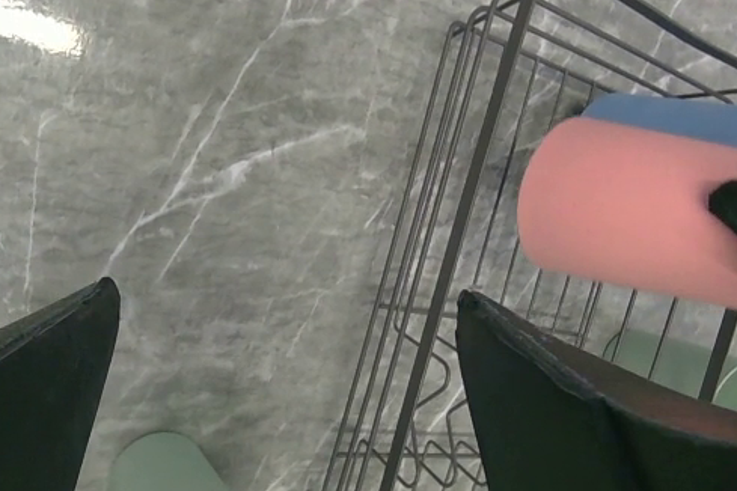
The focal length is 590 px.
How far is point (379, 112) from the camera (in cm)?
39.4
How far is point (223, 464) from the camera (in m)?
0.400
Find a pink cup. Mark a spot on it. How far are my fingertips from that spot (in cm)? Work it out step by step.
Where the fingertips would meet: at (286, 300), depth ≈ 14.9 cm
Pink cup: at (611, 210), depth ≈ 27.5 cm
Ahead = object depth - fingertip depth = 27.5 - 14.9 = 12.6 cm
Right of the fingertips ≈ 14.7 cm
Down from the fingertips ≈ -2.7 cm
Straight-line distance = √(ahead² + right² + down²) = √(12.6² + 14.7² + (-2.7)²) = 19.5 cm
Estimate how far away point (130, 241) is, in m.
0.345
